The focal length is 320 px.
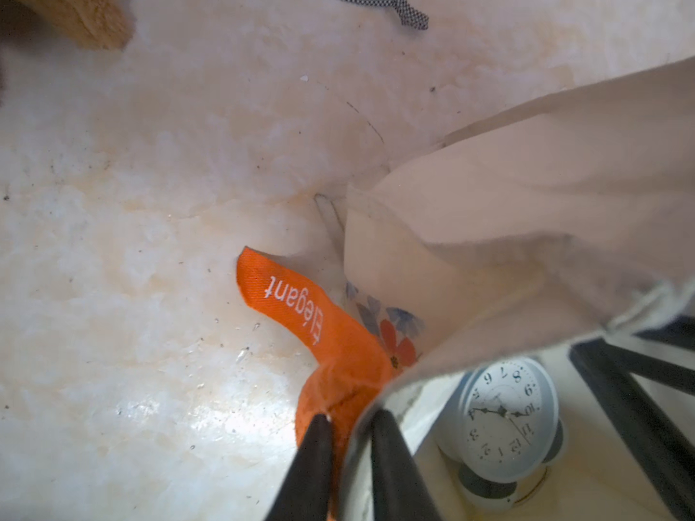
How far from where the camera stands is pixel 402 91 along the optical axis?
0.302 meters

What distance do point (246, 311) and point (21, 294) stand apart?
5.88 inches

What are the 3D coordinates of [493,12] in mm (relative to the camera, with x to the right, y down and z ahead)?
(153, -245, 330)

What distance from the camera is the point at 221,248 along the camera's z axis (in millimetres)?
261

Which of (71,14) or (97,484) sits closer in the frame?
(71,14)

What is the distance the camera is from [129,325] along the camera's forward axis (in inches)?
9.63

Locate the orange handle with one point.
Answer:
(307, 310)

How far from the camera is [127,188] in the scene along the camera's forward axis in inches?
9.48

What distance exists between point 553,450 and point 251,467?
0.265 m

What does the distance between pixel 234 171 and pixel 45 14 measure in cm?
14.2

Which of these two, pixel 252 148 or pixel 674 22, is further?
pixel 674 22

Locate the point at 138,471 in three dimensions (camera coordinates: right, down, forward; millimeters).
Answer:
(-156, 147, 250)

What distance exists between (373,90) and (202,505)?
0.356m

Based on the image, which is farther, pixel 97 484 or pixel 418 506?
pixel 97 484

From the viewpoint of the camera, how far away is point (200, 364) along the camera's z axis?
25.9cm

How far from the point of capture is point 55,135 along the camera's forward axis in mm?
227

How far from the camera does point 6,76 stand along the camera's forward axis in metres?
0.217

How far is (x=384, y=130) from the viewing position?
0.298 metres
